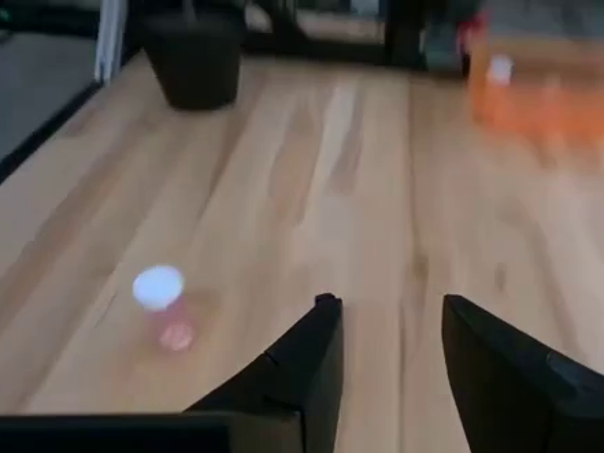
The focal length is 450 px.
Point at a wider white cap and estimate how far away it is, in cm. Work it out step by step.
Location: (158, 288)
Edge pixels: (133, 288), (182, 288)
Size in pixels = 182 - 133 = 49 px
Actual size ≈ 2.7 cm
Depth = focal length * actual size / size in pixels = 450 * 2.7 / 49 = 24.8 cm
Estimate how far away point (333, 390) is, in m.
0.087
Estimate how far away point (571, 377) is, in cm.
6.7
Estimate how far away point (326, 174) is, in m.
0.445
